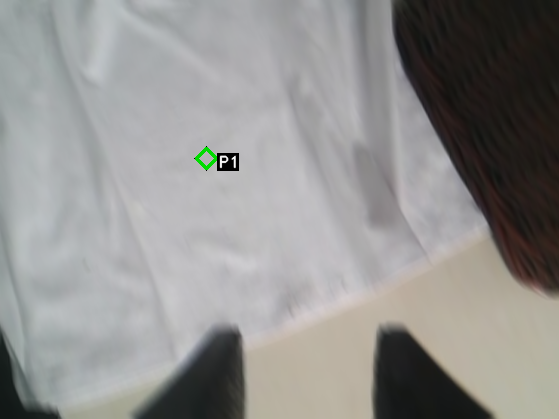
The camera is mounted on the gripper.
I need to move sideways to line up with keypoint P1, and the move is 77 millimetres to the left.
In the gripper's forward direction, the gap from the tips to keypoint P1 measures 327 millimetres.
